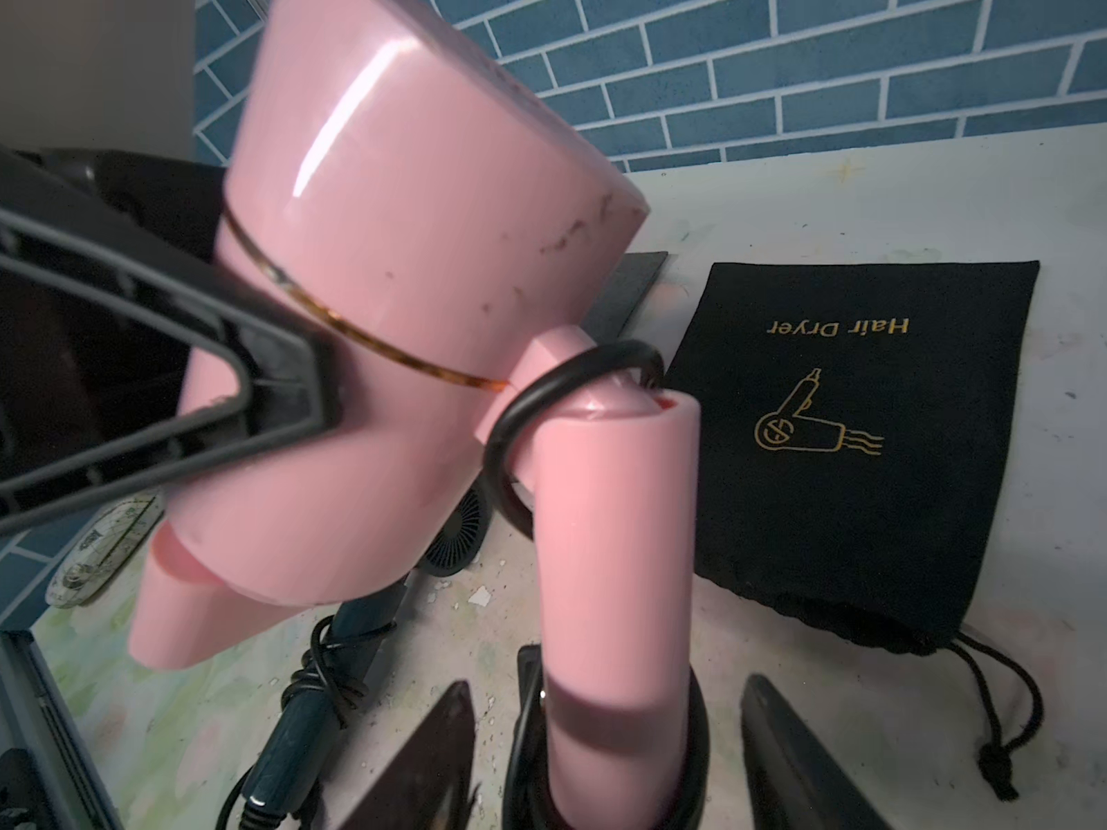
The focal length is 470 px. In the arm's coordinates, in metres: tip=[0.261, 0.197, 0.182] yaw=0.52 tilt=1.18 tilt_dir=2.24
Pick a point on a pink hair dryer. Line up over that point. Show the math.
Pink hair dryer: pixel (413, 288)
Where the gripper would land: (598, 696)
Gap right in the image ≈ -0.003 m
Gap up in the image ≈ 0.036 m
Image right, in the arm's axes = (cos(yaw), sin(yaw)) = (cos(0.52), sin(0.52)) = (0.868, 0.497)
Image up, in the arm's axes = (-sin(yaw), cos(yaw)) = (-0.497, 0.868)
Move = gap right × image right + gap up × image up = -0.003 × (0.868, 0.497) + 0.036 × (-0.497, 0.868) = (-0.020, 0.030) m
Goal = tip + move = (0.261, 0.197) + (-0.020, 0.030) = (0.241, 0.227) m
Length of the move = √((-0.020)² + 0.030²) = 0.036 m
Lined up already (within 0.02 m)? 0.036 ≥ 0.02, so no
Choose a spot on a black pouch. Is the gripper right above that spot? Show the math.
Black pouch: pixel (861, 445)
Where the gripper would land: (598, 696)
Gap right in the image ≈ 0.106 m
Gap up in the image ≈ 0.147 m
Image right, in the arm's axes = (cos(yaw), sin(yaw)) = (cos(0.52), sin(0.52)) = (0.868, 0.497)
Image up, in the arm's axes = (-sin(yaw), cos(yaw)) = (-0.497, 0.868)
Move = gap right × image right + gap up × image up = 0.106 × (0.868, 0.497) + 0.147 × (-0.497, 0.868) = (0.019, 0.180) m
Goal = tip + move = (0.261, 0.197) + (0.019, 0.180) = (0.280, 0.377) m
Length of the move = √(0.019² + 0.180²) = 0.181 m
Lined up (within 0.02 m)? 0.181 ≥ 0.02, so no
